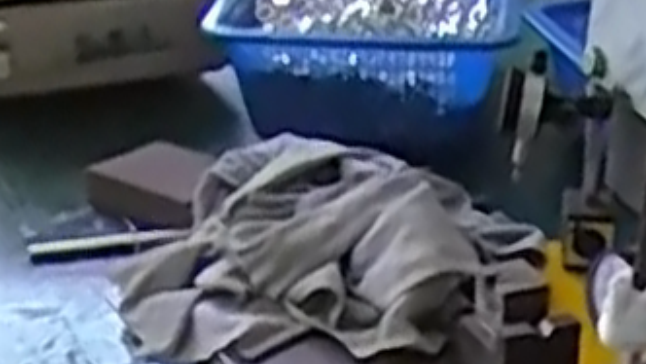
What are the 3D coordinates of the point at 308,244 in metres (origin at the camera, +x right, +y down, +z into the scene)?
(-0.008, 0.034, 0.727)

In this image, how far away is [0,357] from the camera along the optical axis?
2.403ft

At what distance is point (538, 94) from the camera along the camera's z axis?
2.364 feet

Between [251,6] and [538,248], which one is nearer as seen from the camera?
[538,248]

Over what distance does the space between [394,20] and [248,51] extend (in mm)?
158

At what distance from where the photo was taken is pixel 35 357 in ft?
2.404

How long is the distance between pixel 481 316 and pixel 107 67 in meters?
0.533

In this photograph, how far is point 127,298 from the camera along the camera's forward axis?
0.772 metres

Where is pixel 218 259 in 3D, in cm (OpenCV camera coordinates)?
(-5.9, 4.4, 75.9)

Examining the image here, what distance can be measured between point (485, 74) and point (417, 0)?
0.541 feet

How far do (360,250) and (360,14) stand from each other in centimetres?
38.9

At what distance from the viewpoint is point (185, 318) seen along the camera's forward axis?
743mm

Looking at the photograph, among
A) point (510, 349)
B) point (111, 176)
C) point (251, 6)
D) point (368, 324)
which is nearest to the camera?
point (510, 349)

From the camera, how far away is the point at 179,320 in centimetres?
74.4

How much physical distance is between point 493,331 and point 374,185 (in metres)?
0.161

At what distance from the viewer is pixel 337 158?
2.617 ft

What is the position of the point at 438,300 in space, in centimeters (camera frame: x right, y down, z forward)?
(6.1, 6.2, 69.6)

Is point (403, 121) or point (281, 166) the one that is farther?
point (403, 121)

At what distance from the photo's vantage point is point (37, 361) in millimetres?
730

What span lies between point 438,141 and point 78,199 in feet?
0.861

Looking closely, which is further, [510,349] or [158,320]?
[158,320]

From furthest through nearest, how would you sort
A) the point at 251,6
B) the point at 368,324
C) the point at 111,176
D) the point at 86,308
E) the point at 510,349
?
the point at 251,6 → the point at 111,176 → the point at 86,308 → the point at 368,324 → the point at 510,349

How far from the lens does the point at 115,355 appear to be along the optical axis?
74.4 centimetres
